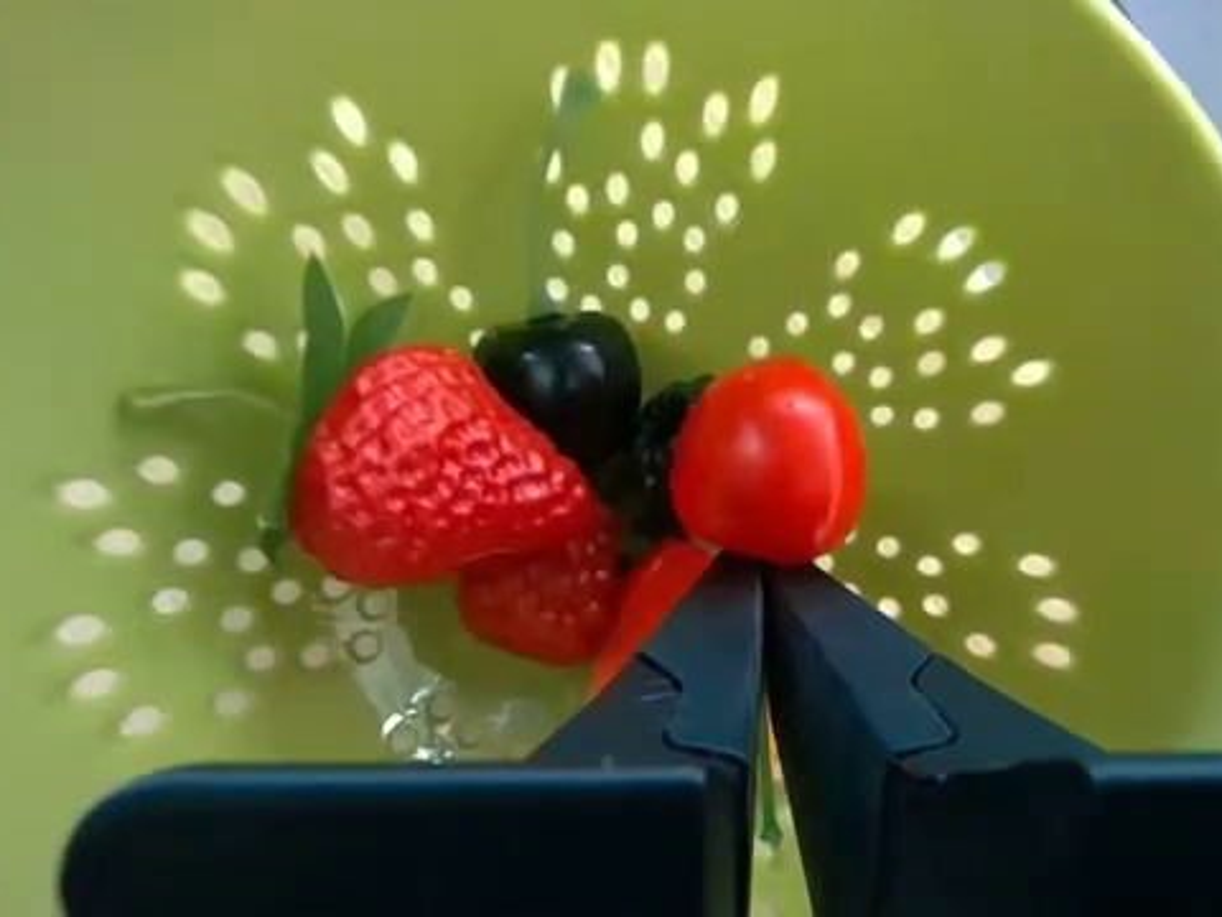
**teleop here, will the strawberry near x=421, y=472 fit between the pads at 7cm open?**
yes

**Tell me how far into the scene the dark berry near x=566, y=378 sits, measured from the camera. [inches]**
4.6in

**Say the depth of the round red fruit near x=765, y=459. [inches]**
3.9in

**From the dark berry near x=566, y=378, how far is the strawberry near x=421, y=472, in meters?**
0.026m

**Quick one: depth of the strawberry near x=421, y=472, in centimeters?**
9.9cm

